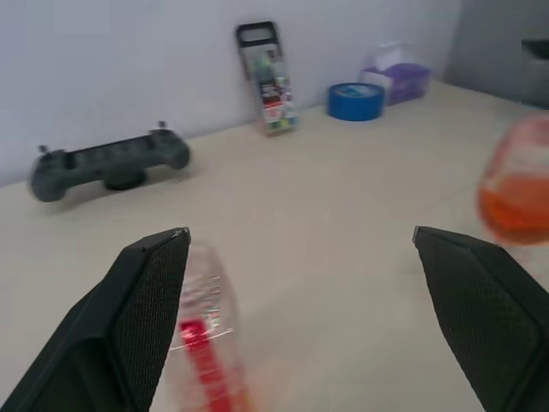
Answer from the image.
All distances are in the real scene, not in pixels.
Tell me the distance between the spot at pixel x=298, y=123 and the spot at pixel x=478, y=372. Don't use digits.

twenty-six inches

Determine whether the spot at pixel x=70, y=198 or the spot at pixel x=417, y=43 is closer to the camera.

the spot at pixel x=70, y=198

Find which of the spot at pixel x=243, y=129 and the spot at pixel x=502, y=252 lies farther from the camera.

the spot at pixel x=243, y=129

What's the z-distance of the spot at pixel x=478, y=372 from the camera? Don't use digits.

three inches

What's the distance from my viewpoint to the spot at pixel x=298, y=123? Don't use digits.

twenty-seven inches

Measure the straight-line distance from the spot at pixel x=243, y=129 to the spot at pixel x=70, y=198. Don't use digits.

thirteen inches

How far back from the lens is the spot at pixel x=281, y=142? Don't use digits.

twenty-five inches

